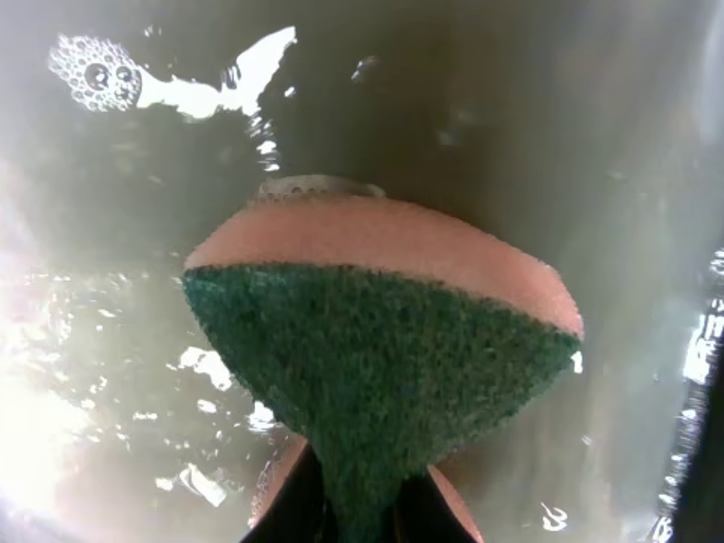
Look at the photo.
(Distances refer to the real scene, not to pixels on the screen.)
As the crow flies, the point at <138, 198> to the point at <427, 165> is five centimetres.
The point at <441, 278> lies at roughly six centimetres from the camera.
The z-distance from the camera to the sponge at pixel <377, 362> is six centimetres.
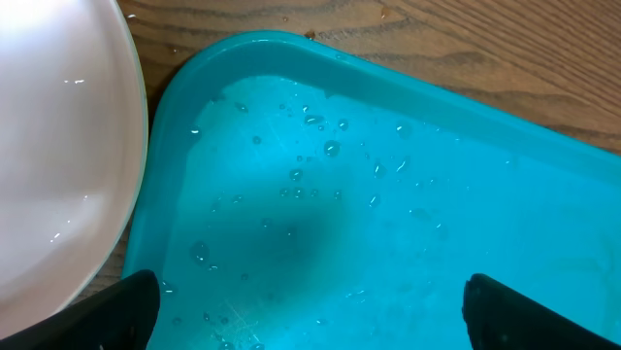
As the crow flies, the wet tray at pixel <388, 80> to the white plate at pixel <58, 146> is fourteen centimetres.
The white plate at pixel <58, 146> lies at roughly twelve centimetres from the camera.
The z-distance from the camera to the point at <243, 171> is fifteen centimetres.
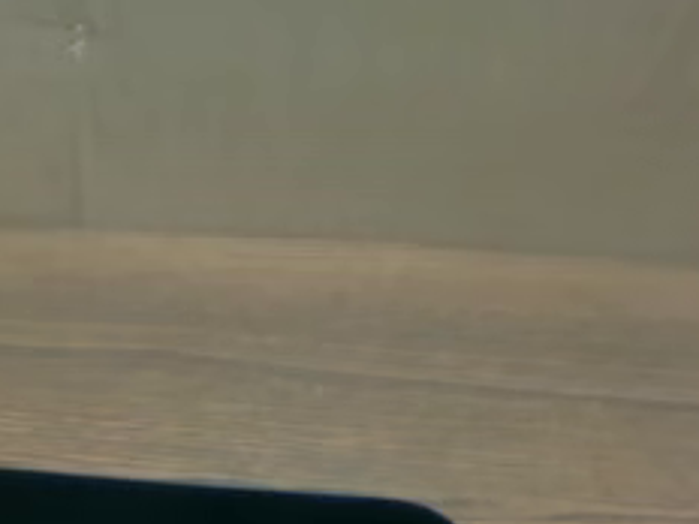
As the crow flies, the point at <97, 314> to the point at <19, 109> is sixteen centimetres.
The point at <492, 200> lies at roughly sixty-two centimetres from the camera.
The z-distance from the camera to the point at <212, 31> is fifty-eight centimetres.
